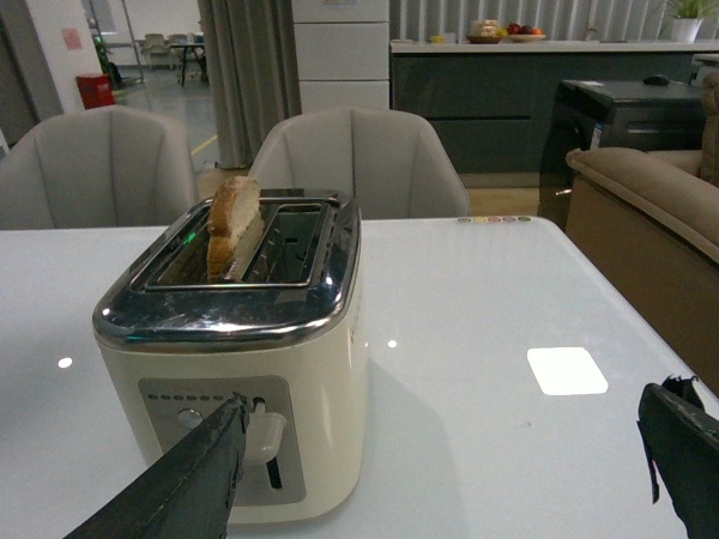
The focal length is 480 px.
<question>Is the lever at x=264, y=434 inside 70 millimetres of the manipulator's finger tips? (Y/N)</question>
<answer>N.</answer>
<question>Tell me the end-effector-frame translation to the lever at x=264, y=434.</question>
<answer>72 millimetres to the left; 121 millimetres down; 104 millimetres forward.</answer>
